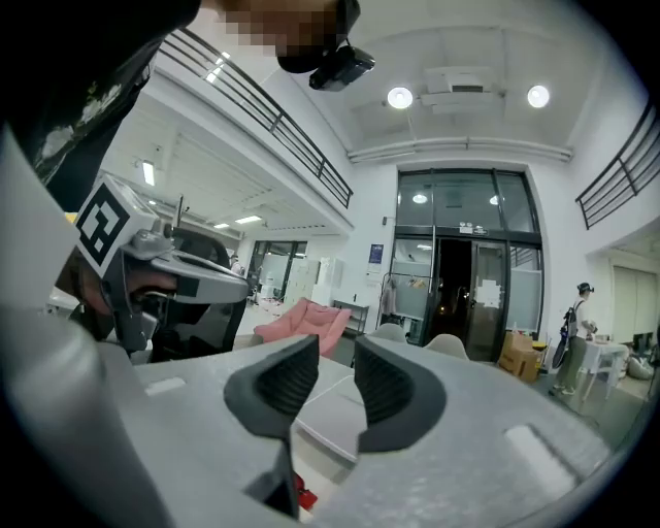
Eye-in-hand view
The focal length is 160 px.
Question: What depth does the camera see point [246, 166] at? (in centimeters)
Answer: Around 176.3 cm.

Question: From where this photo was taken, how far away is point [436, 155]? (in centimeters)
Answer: Around 318.1 cm.

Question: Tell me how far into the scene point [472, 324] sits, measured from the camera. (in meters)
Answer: Around 2.458 m.

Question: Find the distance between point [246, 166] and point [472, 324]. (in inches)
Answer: Around 192.1 in.

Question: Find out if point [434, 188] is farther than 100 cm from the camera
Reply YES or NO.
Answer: YES.

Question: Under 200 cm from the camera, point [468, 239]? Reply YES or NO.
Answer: NO.

